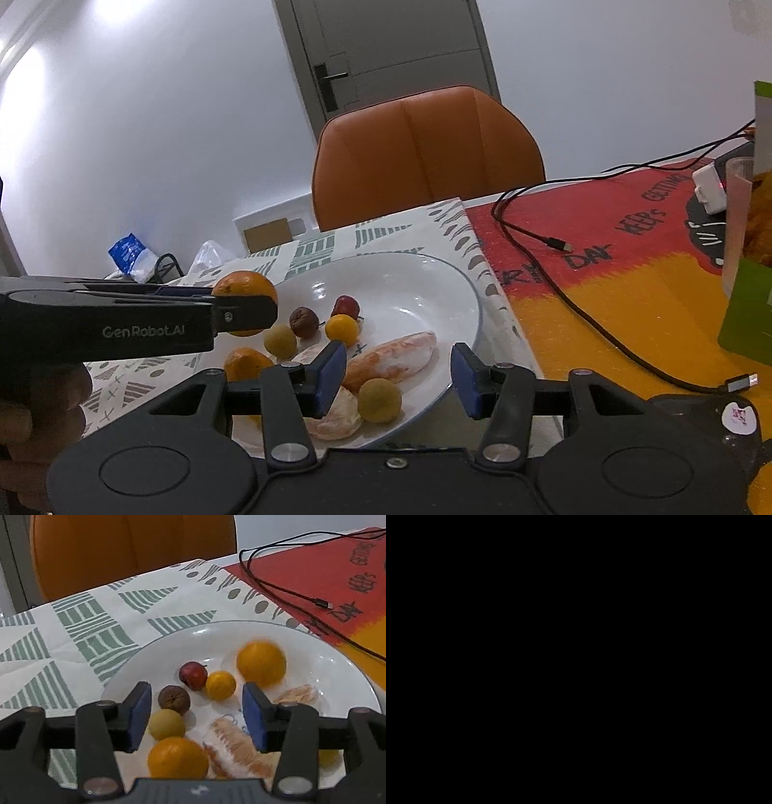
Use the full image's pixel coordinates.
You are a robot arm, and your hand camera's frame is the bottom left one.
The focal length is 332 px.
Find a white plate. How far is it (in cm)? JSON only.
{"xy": [345, 665], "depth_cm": 25.0}
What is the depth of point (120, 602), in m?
0.41
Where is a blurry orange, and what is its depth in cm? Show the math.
Position in the image: (261, 662)
Edges: (235, 667), (286, 662)
Span in the image = sqrt((286 - 235)^2 + (667 - 662)^2) = 51 px
Actual span ≈ 4.2 cm
Distance = focal length * actual span / span in the image = 332 * 4.2 / 51 = 27.3 cm
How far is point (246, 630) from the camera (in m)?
0.30
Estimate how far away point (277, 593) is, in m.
0.43
